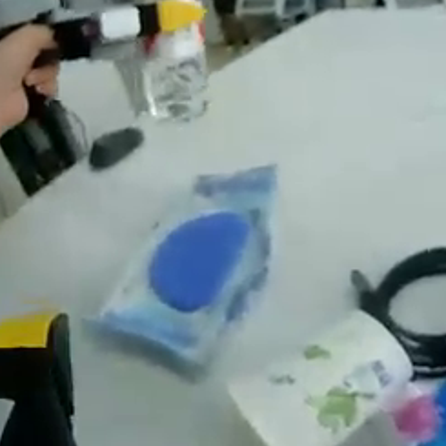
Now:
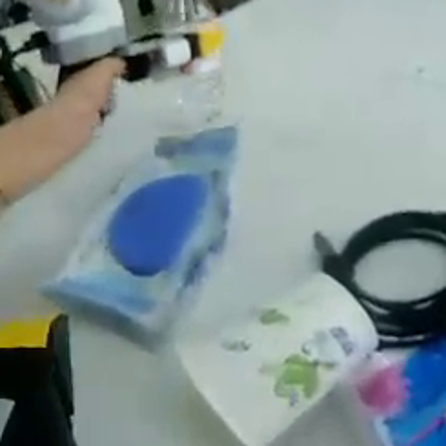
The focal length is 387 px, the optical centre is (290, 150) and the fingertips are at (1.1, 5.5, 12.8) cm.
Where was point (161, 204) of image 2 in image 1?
[201, 242]
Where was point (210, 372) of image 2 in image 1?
[257, 404]
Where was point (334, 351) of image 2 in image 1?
[372, 383]
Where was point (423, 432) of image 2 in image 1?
out of view
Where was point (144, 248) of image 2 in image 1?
[186, 284]
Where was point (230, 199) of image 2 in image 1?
[270, 237]
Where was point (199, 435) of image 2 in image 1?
out of view
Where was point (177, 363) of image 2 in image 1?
[224, 396]
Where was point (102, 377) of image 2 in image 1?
[147, 407]
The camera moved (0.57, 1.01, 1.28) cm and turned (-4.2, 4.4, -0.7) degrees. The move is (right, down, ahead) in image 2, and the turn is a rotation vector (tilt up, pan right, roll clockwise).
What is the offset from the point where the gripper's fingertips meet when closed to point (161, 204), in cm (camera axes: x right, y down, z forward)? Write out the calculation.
Match in image 1: (201, 242)
Lens distortion: small
Corrected for the turn = (201, 242) rotated by (4.2, -4.4, 0.7) degrees = (170, 213)
Parallax in x = 170 - 161 = 9 px, too small to triangulate
Depth ≈ 31.7 cm
Right of the camera ≈ -11.1 cm
Down from the camera ≈ 4.6 cm
From the fingertips = (right, down, depth) - fingertips = (-11.1, 4.6, 31.7) - (1.1, 5.5, 12.8) = (-12.2, -0.9, 18.9) cm
Between the fingers? no
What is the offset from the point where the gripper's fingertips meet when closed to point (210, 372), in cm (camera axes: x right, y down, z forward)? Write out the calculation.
Match in image 1: (257, 404)
Lens distortion: too large to triangulate
Depth ≈ 13.6 cm
Right of the camera ≈ -3.2 cm
Down from the camera ≈ 9.0 cm
From the fingertips = (right, down, depth) - fingertips = (-3.2, 9.0, 13.6) - (1.1, 5.5, 12.8) = (-4.3, 3.5, 0.8) cm
Between the fingers? no
